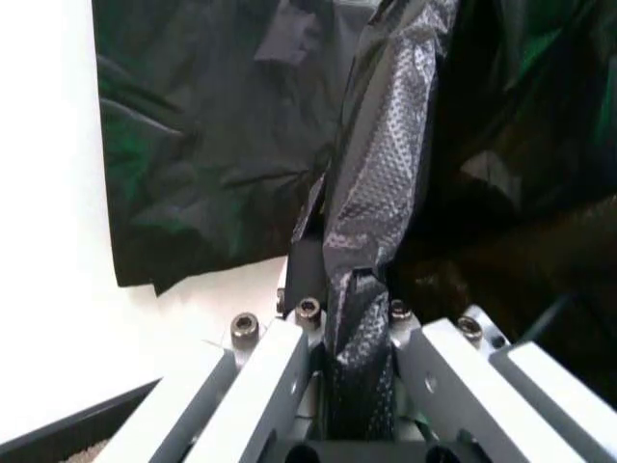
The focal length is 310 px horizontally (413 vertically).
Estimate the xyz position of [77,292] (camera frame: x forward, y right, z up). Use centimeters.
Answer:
(36.6, -27.5, -5.2)

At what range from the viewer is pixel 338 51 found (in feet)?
1.162

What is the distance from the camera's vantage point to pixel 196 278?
44.7cm

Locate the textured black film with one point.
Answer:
[371, 240]

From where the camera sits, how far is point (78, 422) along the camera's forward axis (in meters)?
0.423

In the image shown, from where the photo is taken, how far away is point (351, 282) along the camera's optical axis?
0.090m

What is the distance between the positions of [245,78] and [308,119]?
82mm

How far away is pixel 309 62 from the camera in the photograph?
0.346 m

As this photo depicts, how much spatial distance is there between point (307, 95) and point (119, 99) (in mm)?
189

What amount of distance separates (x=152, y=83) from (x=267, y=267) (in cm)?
28.0

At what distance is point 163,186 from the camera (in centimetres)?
32.1

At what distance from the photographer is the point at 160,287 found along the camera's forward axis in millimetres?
361

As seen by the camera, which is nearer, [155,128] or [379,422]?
[379,422]

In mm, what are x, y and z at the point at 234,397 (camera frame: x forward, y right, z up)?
(66, -16, -26)

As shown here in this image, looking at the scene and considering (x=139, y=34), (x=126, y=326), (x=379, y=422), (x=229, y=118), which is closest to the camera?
(x=379, y=422)

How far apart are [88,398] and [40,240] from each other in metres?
0.190

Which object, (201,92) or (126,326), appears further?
(126,326)

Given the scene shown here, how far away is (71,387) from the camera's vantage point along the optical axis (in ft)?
1.325
